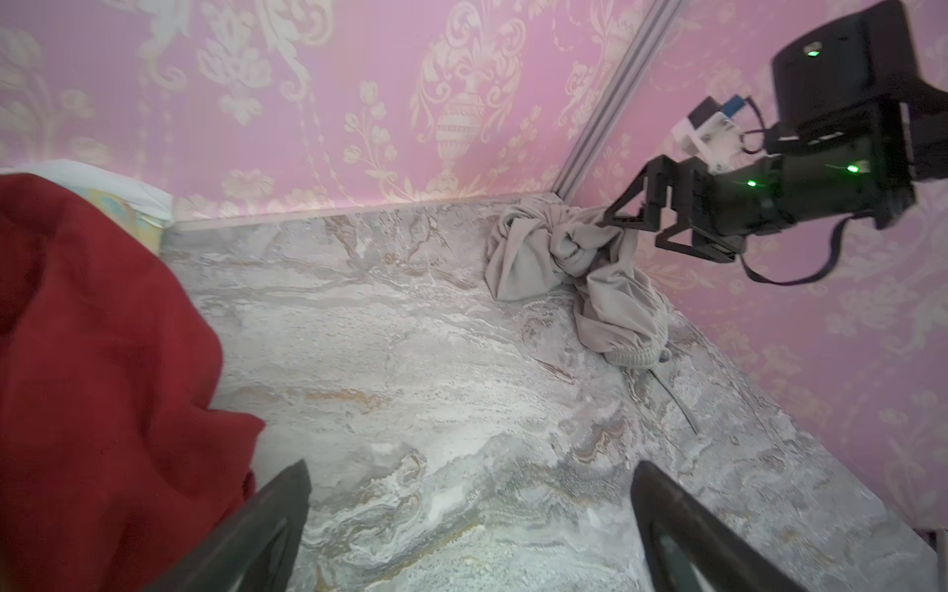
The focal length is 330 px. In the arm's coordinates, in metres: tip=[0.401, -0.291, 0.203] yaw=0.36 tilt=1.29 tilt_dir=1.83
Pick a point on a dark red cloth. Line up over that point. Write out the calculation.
Dark red cloth: at (126, 467)
Spot straight below the gripper: (371, 587)
Error right in the image ≈ -0.125 m
Error up in the image ≈ 0.025 m
Image right, in the arm's axes = (cos(yaw), sin(yaw)) = (cos(0.36), sin(0.36)) = (0.936, 0.352)
Image up, in the arm's axes = (-sin(yaw), cos(yaw)) = (-0.352, 0.936)
Move = error right · image right + error up · image up = -0.125 · (0.936, 0.352) + 0.025 · (-0.352, 0.936) = (-0.126, -0.021) m
Goal = tip + move = (0.401, -0.291) + (-0.126, -0.021) = (0.275, -0.312) m
Length of the move = √((-0.126)² + (-0.021)²) = 0.128 m
Lined up already (within 0.02 m)? 0.128 ≥ 0.02, so no
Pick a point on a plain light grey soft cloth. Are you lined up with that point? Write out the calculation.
Plain light grey soft cloth: at (548, 245)
Spot straight below the gripper: (371, 587)
Error right in the image ≈ 0.159 m
Error up in the image ≈ 0.333 m
Image right, in the arm's axes = (cos(yaw), sin(yaw)) = (cos(0.36), sin(0.36)) = (0.936, 0.352)
Image up, in the arm's axes = (-sin(yaw), cos(yaw)) = (-0.352, 0.936)
Move = error right · image right + error up · image up = 0.159 · (0.936, 0.352) + 0.333 · (-0.352, 0.936) = (0.032, 0.368) m
Goal = tip + move = (0.401, -0.291) + (0.032, 0.368) = (0.433, 0.077) m
Length of the move = √(0.032² + 0.368²) = 0.369 m
Lined up (within 0.02 m)? 0.369 ≥ 0.02, so no
